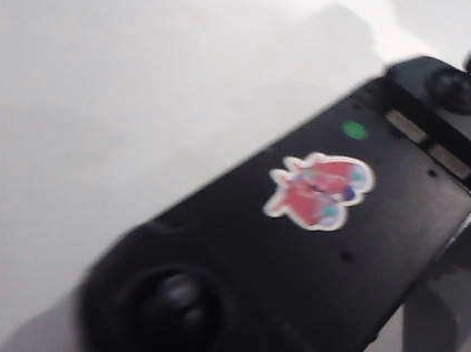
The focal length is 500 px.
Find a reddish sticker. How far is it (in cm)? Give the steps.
Position in the image: (320, 190)
Edge pixels: (276, 185), (363, 199)
Size in pixels = sqrt((363 - 276)^2 + (199 - 185)^2) = 88 px
Physical size: about 3.7 cm
Distance = focal length * physical size / size in pixels = 500 * 3.7 / 88 = 21.0 cm
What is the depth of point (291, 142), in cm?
21.3
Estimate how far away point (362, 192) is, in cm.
20.7
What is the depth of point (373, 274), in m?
0.186
